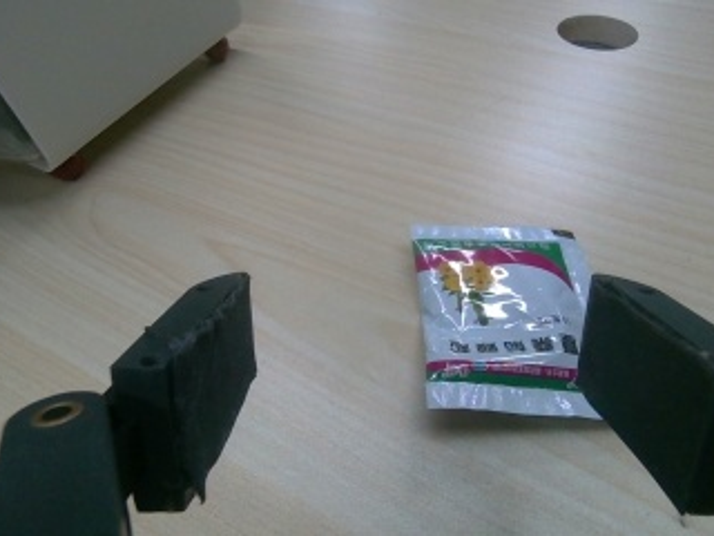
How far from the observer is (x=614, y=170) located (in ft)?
0.73

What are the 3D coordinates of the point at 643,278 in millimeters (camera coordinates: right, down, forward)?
(111, 4, 183)

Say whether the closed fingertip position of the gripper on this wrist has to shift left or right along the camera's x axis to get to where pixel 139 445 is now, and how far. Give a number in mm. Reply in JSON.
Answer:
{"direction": "left", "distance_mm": 43}

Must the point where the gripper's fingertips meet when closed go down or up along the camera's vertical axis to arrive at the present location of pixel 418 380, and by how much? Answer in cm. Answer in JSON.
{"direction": "down", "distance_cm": 3.2}

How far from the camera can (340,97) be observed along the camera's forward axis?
273 millimetres

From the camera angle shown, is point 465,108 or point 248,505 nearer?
point 248,505

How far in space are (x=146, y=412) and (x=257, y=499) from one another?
0.09 meters

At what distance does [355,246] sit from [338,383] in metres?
0.06

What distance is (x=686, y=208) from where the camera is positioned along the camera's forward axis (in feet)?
0.67

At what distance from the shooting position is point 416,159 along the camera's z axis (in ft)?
0.77

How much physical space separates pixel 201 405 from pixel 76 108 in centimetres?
20.0

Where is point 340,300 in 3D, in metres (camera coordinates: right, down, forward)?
(-0.006, 0.012, 0.186)

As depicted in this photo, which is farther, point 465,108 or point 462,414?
point 465,108

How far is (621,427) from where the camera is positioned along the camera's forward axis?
0.282ft

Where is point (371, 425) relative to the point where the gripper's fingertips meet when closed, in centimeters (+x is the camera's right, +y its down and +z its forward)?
(-0.8, 4.4, 4.3)

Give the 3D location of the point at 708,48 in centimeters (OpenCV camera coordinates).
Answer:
(21.2, -13.3, 28.4)

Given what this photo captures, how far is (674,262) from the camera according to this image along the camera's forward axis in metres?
0.19

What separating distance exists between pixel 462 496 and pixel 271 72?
25.4 cm

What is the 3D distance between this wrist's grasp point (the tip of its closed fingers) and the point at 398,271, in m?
0.08

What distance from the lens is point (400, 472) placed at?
146 millimetres

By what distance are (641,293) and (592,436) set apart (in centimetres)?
8.1

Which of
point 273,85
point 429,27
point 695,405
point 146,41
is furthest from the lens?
point 429,27

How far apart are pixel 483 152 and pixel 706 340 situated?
178 mm

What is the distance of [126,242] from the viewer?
0.21 m

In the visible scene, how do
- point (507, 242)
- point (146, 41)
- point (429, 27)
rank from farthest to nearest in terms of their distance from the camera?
point (429, 27), point (146, 41), point (507, 242)

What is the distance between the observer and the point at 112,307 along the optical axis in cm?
19.1

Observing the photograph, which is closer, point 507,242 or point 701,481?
point 701,481
